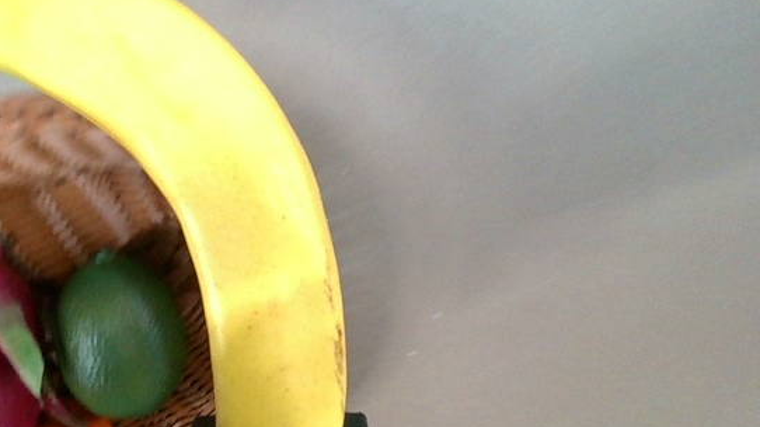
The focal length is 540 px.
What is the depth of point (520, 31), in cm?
27.7
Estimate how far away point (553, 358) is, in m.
0.34
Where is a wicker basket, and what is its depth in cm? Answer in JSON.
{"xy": [17, 165], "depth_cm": 25.5}
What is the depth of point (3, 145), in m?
0.24
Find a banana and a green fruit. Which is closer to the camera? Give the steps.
Banana: pixel (94, 37), depth ≈ 12.3 cm
Green fruit: pixel (119, 325), depth ≈ 25.2 cm
Depths: 12.3 < 25.2
Answer: banana
